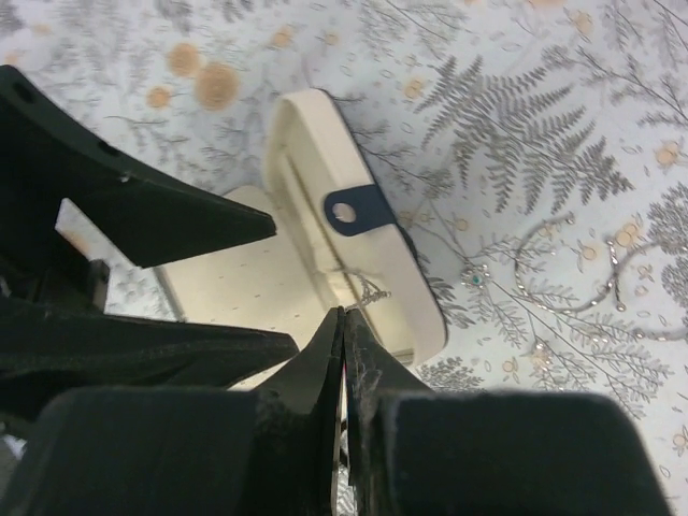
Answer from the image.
true distance point column 22, row 289 to point column 635, row 278 - 340 millimeters
nearer item, point column 260, row 126 vs point column 22, row 289 - Point column 22, row 289
point column 604, row 124 observed depth - 287 millimeters
farther from viewpoint point column 100, row 267 vs point column 364, row 28 - Point column 364, row 28
lens-to-point column 635, row 278 distance - 284 millimeters
distance point column 456, row 277 to point column 364, row 28 - 203 millimeters
lens-to-point column 456, row 277 distance - 308 millimeters
